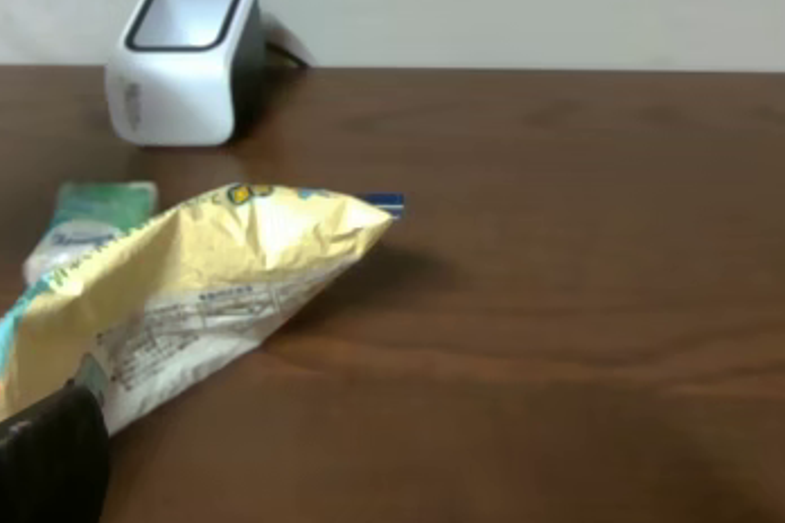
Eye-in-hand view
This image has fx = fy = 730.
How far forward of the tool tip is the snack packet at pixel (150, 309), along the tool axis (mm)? 164 mm
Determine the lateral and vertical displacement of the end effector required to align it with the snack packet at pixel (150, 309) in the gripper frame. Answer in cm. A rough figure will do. left: 12 cm and down: 9 cm
